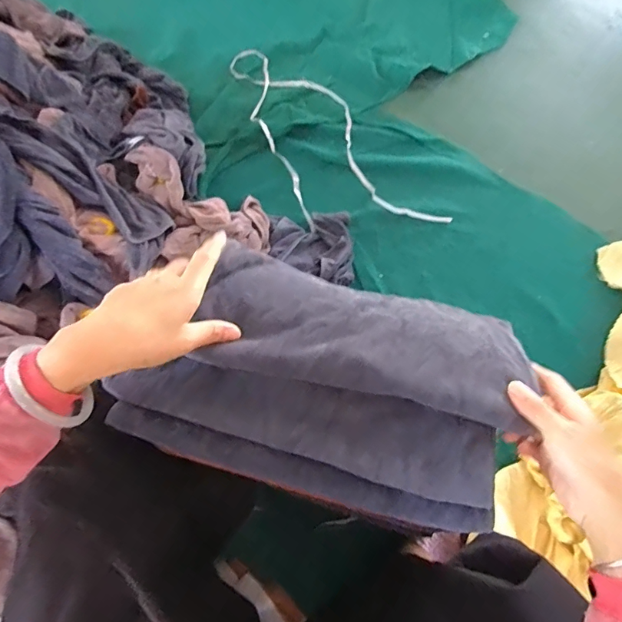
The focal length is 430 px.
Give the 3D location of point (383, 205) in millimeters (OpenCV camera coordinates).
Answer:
(174, -250, 1036)

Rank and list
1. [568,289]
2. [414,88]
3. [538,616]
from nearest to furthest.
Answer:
[538,616], [568,289], [414,88]

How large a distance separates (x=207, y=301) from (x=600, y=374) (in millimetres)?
814

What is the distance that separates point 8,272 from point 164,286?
0.484 meters

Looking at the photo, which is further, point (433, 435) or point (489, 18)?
point (489, 18)

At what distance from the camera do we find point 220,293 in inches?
16.22

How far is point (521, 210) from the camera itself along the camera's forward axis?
1.029m

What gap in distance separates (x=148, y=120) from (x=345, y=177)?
18.03 inches

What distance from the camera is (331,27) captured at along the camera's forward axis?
4.290 ft

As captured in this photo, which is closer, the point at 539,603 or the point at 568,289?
the point at 539,603

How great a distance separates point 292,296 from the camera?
16.29 inches

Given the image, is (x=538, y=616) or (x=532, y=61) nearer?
(x=538, y=616)

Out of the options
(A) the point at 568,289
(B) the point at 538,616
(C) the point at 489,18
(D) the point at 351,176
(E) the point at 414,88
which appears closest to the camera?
(B) the point at 538,616

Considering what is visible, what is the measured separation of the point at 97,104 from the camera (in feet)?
3.120

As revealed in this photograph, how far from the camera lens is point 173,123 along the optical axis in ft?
3.152

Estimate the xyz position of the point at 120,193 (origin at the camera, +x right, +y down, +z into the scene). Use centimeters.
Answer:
(-34.5, -21.1, 80.3)

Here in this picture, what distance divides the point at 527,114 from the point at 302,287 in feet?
3.844

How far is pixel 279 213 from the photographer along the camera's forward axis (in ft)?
3.304

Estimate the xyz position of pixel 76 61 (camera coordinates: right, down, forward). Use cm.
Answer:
(-52.3, -55.7, 100.4)

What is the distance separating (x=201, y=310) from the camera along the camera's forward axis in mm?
397

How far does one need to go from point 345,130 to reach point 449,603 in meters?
1.044

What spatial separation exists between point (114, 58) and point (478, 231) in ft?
3.126

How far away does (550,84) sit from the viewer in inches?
50.49
